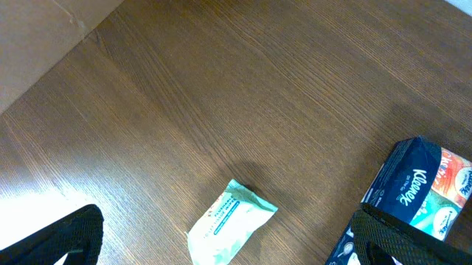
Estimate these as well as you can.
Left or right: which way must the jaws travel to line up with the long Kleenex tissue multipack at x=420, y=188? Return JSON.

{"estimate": "right"}

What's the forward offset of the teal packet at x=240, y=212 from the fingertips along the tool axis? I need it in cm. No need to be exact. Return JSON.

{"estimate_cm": 15}

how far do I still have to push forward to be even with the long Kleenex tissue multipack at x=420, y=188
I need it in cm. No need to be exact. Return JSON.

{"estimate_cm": 13}

